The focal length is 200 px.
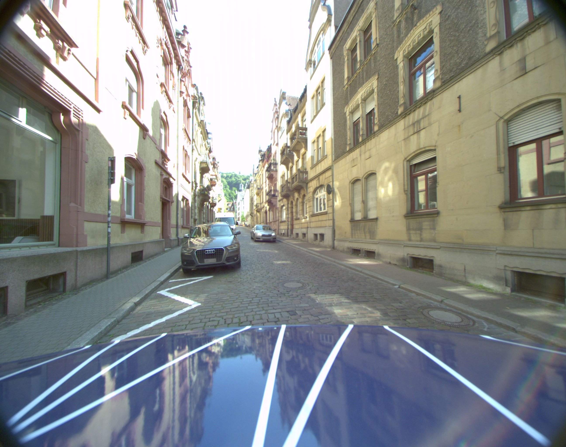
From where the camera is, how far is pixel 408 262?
6421 mm

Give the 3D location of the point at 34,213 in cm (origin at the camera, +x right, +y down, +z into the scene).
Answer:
(-656, -31, 522)

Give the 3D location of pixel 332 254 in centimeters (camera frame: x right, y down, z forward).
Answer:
(250, 150, 1039)

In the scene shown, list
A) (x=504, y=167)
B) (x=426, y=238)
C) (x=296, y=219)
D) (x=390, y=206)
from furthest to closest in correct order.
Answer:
(x=296, y=219) > (x=390, y=206) > (x=426, y=238) > (x=504, y=167)

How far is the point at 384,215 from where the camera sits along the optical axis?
7.47 meters

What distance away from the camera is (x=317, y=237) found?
1374 cm

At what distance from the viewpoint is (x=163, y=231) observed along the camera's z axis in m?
10.9

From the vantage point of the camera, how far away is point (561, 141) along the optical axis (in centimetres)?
359

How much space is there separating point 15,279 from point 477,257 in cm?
886

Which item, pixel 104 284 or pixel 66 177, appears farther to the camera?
pixel 104 284

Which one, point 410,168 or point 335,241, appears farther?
point 335,241

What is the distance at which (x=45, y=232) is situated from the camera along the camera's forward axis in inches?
206

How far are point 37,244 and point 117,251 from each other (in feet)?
5.63

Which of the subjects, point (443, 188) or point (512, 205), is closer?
point (512, 205)

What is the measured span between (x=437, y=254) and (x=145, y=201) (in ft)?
34.2

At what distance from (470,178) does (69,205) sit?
30.4 feet

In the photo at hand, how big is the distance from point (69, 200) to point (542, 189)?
9.73 metres

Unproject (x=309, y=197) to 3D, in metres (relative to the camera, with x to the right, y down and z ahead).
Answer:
(1.90, -2.10, 14.65)

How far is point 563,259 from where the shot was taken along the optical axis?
3.41m

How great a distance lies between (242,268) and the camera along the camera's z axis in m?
7.16

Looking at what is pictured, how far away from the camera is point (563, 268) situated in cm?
339

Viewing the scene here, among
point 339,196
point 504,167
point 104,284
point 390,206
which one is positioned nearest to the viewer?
point 504,167

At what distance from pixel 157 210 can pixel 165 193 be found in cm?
199
